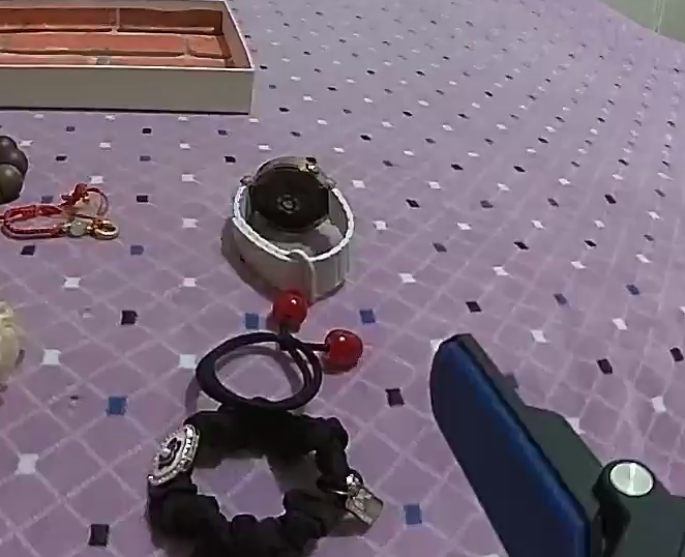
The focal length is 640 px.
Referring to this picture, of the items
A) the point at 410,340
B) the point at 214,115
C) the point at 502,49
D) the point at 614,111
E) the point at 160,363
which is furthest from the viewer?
the point at 502,49

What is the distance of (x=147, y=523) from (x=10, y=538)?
45 millimetres

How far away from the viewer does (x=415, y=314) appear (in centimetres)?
29.6

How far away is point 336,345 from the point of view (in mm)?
259

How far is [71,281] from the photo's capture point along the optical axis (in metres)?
0.271

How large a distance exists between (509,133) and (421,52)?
20.9 centimetres

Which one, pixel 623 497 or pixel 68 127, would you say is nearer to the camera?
pixel 623 497

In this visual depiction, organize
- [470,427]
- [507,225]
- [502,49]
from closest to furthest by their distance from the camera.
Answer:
1. [470,427]
2. [507,225]
3. [502,49]

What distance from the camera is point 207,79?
44.3cm

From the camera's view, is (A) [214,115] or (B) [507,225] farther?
(A) [214,115]

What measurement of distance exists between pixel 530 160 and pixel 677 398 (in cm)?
24.3

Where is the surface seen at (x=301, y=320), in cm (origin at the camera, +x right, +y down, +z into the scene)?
(-1.7, 1.8, 27.8)

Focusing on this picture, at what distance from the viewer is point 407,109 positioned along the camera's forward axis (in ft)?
1.731

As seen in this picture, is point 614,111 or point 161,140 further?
point 614,111

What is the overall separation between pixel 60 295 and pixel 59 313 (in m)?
0.013

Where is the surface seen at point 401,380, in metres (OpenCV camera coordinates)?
(0.025, 0.042, 0.261)

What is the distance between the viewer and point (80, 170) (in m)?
0.354

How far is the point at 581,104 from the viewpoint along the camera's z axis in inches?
23.96

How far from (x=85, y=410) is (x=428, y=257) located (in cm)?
19.2

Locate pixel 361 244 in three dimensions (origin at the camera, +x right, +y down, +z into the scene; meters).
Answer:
(0.010, -0.017, 0.339)

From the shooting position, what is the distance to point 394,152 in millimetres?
446

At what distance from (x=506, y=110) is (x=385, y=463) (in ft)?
1.363

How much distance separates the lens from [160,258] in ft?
0.977
